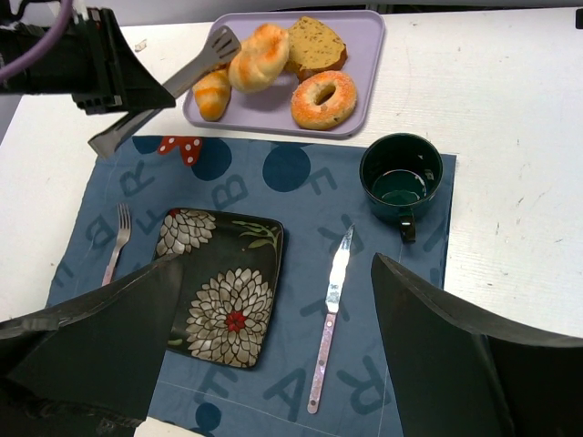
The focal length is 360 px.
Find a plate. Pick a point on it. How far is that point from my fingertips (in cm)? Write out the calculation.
Where the fingertips would meet: at (276, 263), depth ≈ 14.9 cm
Plate: at (231, 259), depth ≈ 49.5 cm
Forward = object depth - fingertip depth = 49.5 - 14.9 = 34.6 cm
Right of the fingertips ≈ -7.7 cm
Down from the fingertips ≈ 3.2 cm
Distance = √(forward² + right² + down²) = √(34.6² + (-7.7)² + 3.2²) = 35.6 cm
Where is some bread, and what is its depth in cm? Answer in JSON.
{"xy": [316, 49], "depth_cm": 54.1}
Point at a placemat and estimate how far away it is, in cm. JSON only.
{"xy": [302, 186], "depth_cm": 50.6}
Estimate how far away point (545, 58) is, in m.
0.469
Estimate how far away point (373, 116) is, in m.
0.512
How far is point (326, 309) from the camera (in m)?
0.447
